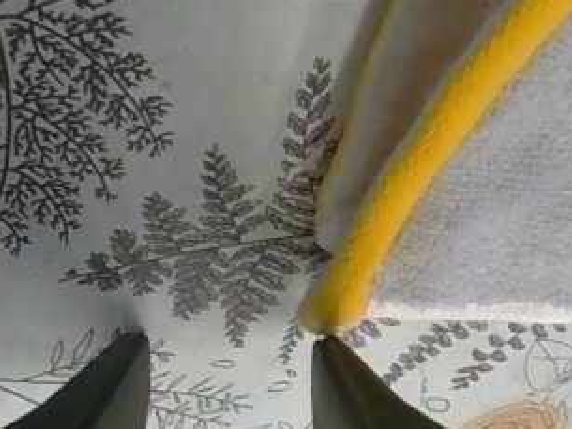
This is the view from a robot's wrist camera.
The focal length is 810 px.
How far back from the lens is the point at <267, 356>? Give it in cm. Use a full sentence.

The camera sees the point at <267, 356> at a depth of 16.2 cm.

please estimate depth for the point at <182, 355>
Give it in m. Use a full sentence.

Along the camera's viewing axis, the point at <182, 355> is 0.153 m out.

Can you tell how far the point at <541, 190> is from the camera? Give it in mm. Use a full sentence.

The estimated depth of the point at <541, 190> from the camera is 142 mm.

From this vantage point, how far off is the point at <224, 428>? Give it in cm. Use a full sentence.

From where the picture was taken, the point at <224, 428> is about 17.3 cm away.

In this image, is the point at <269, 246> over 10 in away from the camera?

no

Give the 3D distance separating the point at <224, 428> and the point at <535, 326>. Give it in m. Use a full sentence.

The direct distance between the point at <224, 428> and the point at <535, 326> works out to 0.074 m.

